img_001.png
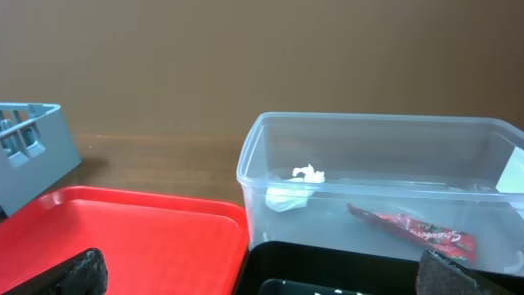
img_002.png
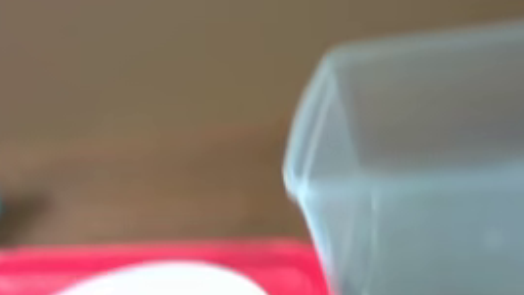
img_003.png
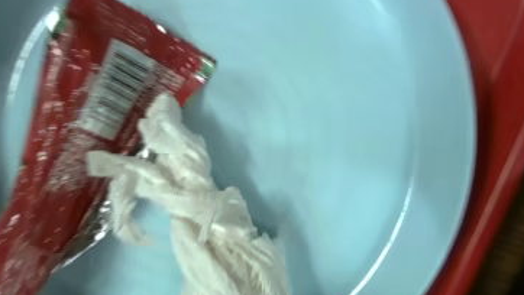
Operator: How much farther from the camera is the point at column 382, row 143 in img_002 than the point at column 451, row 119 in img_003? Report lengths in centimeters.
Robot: 28.8
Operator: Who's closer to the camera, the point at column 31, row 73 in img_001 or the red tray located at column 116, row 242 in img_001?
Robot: red tray located at column 116, row 242 in img_001
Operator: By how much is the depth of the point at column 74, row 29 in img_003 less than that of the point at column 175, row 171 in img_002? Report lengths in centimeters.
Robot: 41.8
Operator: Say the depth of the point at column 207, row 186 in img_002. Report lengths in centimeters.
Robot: 52.9
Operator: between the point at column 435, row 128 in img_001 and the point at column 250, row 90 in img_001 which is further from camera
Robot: point at column 250, row 90 in img_001
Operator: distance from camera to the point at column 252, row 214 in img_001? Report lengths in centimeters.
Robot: 31.5
